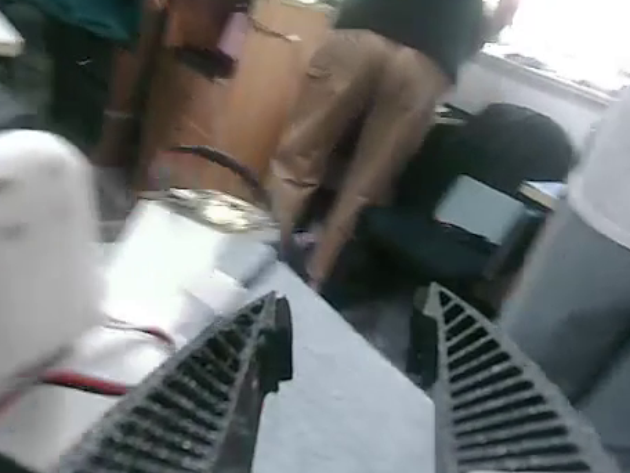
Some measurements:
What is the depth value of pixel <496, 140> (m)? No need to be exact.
1.67 metres
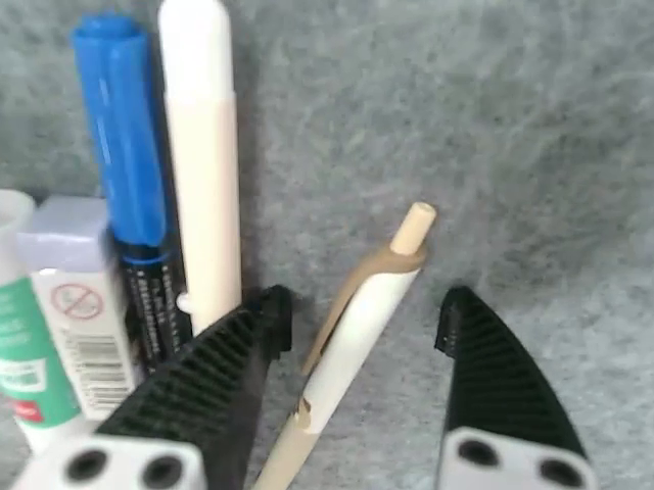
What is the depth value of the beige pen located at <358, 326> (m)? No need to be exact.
0.11 metres
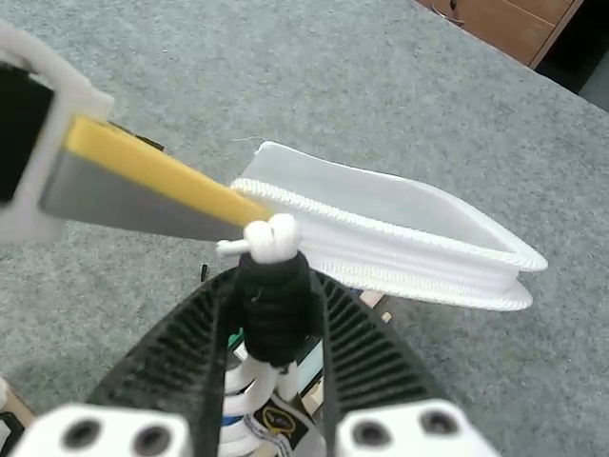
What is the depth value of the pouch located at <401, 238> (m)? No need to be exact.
0.16 metres
